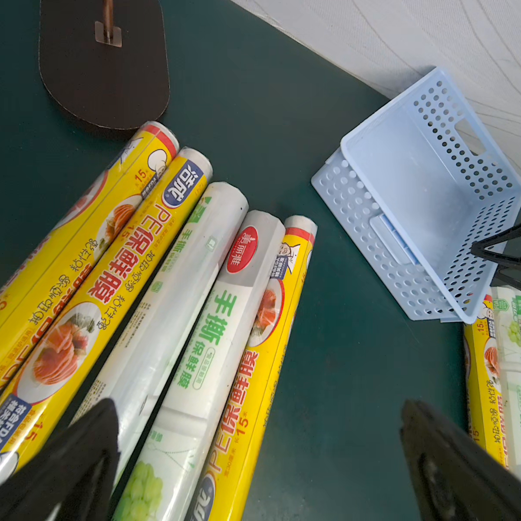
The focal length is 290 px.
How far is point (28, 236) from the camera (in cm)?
24.8
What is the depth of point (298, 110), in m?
0.438
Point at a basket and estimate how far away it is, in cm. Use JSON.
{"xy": [420, 194], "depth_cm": 50.9}
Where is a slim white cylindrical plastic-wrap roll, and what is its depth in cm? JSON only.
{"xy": [134, 373], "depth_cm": 21.1}
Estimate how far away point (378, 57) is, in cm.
49.9
